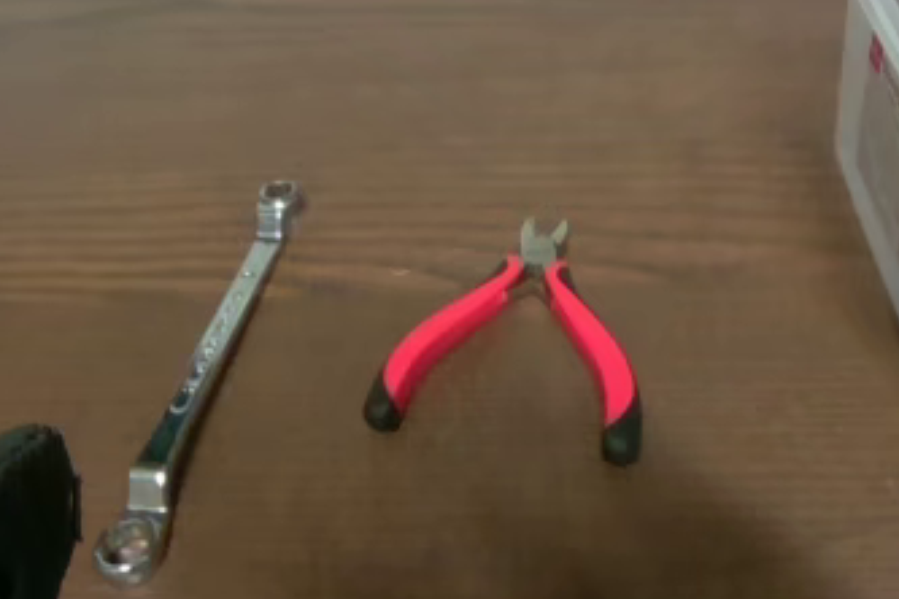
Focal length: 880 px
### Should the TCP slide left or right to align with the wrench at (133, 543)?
left

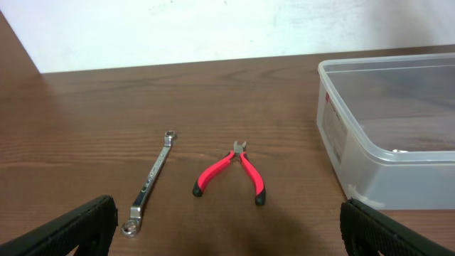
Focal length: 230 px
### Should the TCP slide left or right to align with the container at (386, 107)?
right

